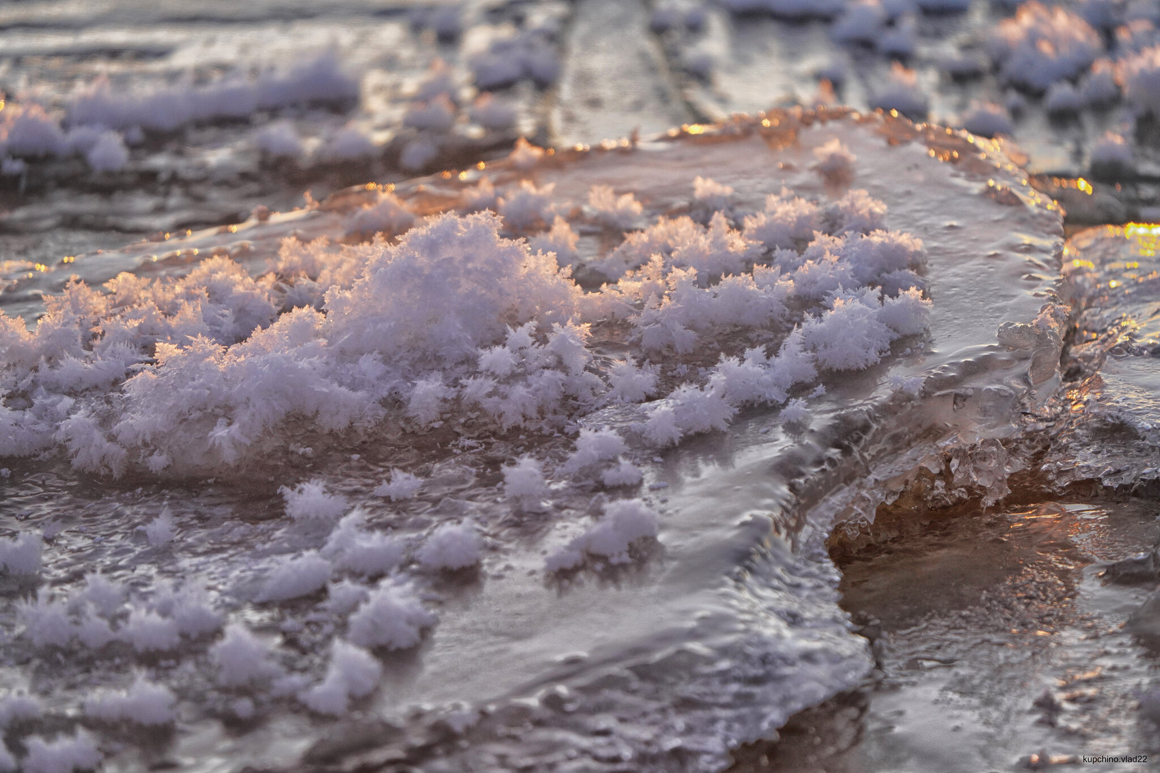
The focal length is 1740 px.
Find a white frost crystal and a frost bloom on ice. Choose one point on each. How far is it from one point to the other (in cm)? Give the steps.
White frost crystal: at (390, 618), depth ≈ 56.5 cm
Frost bloom on ice: at (608, 536), depth ≈ 59.5 cm
Gap in the image plane ≈ 7.5 cm
Depth gap = 59.5 − 56.5 = 3.0 cm
Straight-line distance = √(gap in the image plane² + depth gap²) = √(7.5² + 3.0²) = 8.1 cm
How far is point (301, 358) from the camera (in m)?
0.686
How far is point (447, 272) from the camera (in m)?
0.698
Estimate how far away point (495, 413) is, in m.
0.674
